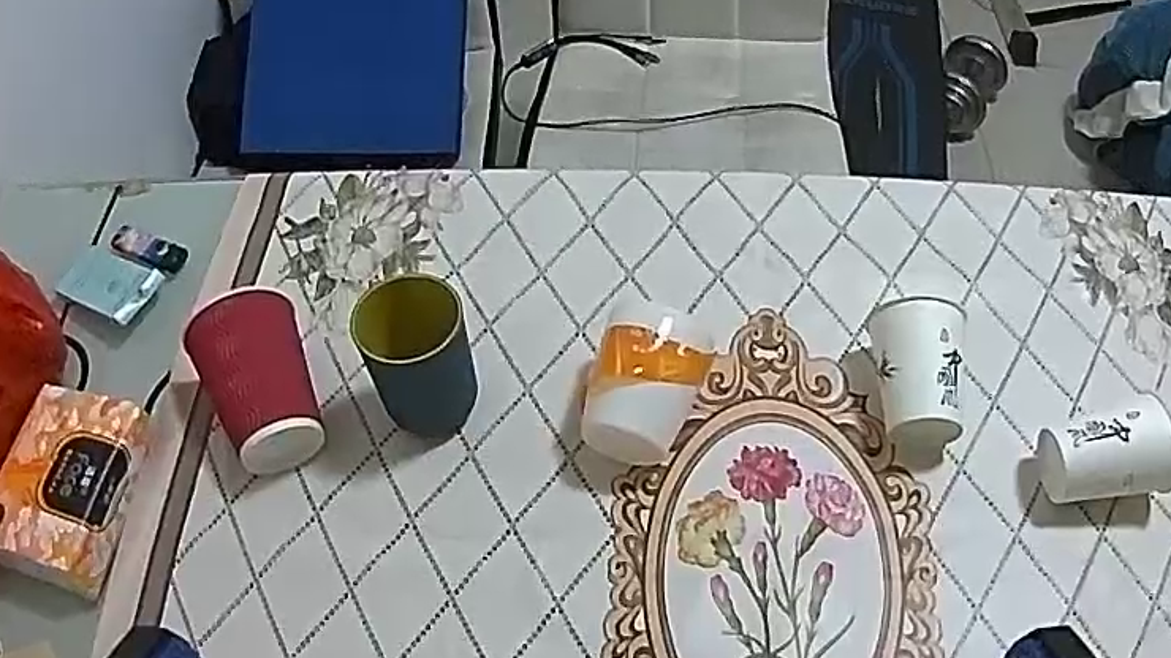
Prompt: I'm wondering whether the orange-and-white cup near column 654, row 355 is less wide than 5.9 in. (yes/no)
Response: yes

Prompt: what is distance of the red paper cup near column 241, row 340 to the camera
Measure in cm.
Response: 64.0 cm

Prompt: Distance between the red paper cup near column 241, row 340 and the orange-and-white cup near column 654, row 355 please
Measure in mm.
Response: 284 mm

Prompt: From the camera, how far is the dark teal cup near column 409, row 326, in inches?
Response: 25.2 in

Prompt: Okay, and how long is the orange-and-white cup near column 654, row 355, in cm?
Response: 10.7 cm

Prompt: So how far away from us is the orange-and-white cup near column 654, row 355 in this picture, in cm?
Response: 63.1 cm

